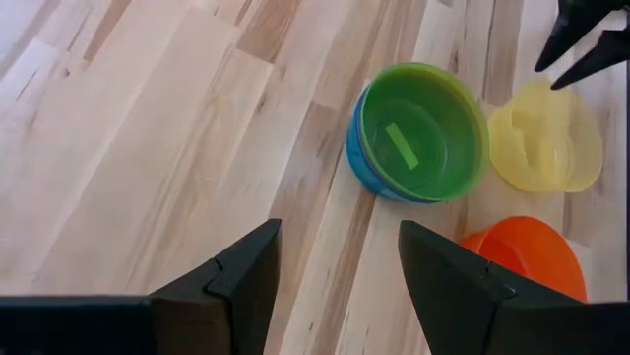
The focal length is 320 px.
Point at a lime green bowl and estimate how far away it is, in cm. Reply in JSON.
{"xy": [423, 128], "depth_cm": 30.9}
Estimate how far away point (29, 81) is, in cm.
24.2
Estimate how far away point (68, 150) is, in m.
0.238
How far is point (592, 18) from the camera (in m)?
0.292
